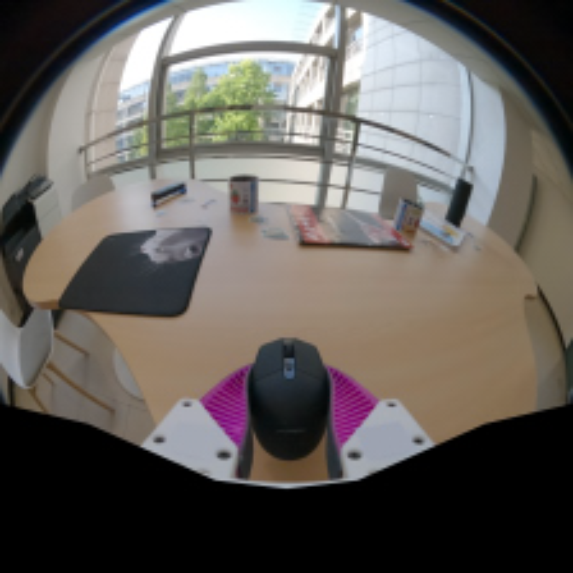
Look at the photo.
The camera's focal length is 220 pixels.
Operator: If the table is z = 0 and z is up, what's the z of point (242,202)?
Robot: It's 31 millimeters up.
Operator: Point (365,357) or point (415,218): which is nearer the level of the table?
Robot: Point (365,357) is lower.
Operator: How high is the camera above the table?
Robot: It's 219 millimeters up.
